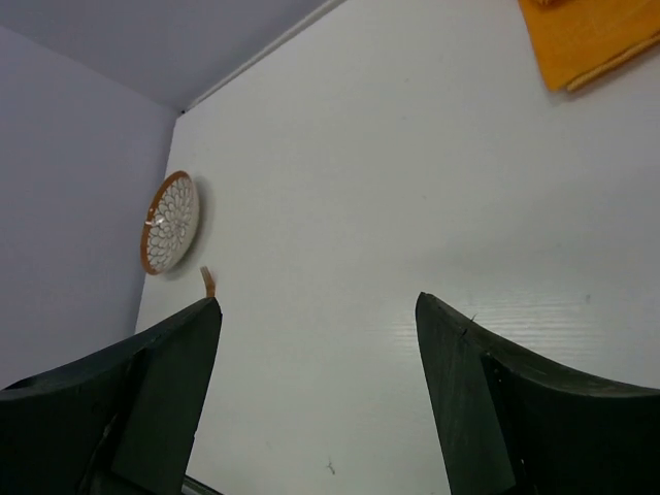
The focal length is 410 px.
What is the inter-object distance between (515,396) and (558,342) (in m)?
0.265

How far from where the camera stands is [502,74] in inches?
14.86

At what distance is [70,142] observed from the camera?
0.804 metres

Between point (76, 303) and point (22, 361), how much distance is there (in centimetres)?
12.8

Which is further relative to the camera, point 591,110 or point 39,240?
point 39,240

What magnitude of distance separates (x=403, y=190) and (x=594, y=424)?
0.389m

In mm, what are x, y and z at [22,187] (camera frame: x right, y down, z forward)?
(-569, -117, 739)

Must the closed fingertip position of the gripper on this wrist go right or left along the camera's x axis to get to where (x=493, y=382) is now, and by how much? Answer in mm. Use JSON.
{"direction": "right", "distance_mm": 37}

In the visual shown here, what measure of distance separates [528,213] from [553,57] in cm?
13.9

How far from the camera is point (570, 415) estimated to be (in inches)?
2.12

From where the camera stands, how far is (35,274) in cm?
73.9

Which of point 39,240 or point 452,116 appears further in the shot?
point 39,240

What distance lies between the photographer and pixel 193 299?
68.1cm

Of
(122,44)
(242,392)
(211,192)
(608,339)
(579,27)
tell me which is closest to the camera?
(608,339)

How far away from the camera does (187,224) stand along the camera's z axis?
0.753 m

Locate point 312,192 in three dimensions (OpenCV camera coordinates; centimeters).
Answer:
(-2.4, -7.5, 52.5)

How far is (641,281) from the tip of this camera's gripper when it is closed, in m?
0.245

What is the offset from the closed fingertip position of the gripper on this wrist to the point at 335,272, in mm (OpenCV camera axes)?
(9, 6, 316)

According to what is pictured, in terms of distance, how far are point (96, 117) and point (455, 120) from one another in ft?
2.533

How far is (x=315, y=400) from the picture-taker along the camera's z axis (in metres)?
0.446

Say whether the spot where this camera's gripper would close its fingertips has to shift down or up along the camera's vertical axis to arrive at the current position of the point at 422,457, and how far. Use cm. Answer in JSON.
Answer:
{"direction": "down", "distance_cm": 15.8}

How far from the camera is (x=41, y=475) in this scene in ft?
0.202

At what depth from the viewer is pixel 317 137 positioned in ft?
1.801

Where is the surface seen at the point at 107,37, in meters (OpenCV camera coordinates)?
(-0.428, -0.406, 0.769)

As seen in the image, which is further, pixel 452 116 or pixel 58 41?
pixel 58 41

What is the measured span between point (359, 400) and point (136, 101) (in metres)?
0.840

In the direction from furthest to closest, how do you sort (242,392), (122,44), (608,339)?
(122,44)
(242,392)
(608,339)
